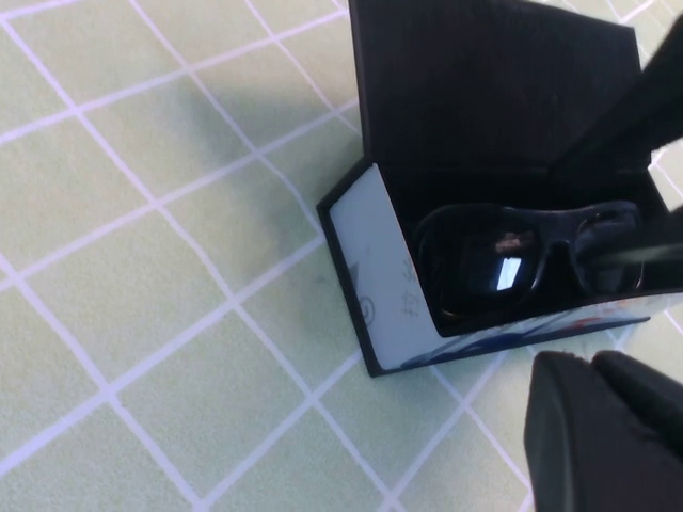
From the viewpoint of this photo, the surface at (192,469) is 176 mm away.
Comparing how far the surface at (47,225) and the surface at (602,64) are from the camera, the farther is the surface at (602,64).
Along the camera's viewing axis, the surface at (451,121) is 230 mm out.
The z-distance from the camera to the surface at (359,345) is 221 mm.
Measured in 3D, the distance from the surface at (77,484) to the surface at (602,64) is 260 mm.
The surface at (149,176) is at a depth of 208 mm.
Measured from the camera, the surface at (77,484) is 161 mm away.
